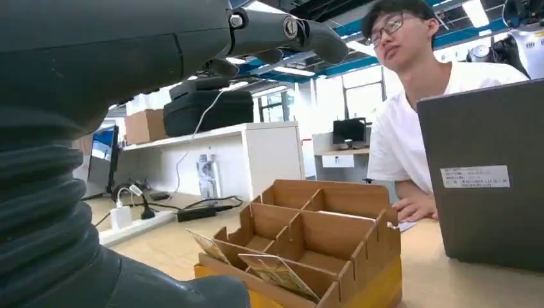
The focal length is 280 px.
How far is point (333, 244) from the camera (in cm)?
32.4
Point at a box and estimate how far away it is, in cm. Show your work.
Position in the image: (144, 124)
Edges: (142, 111), (147, 141)
Size in the image = √((147 - 142)² + (141 - 111)²) = 30 px
Real size ≈ 11.0 cm
Distance = focal length · real size / size in the image = 280 · 11.0 / 30 = 102.7 cm
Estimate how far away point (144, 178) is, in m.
1.50
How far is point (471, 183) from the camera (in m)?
0.33
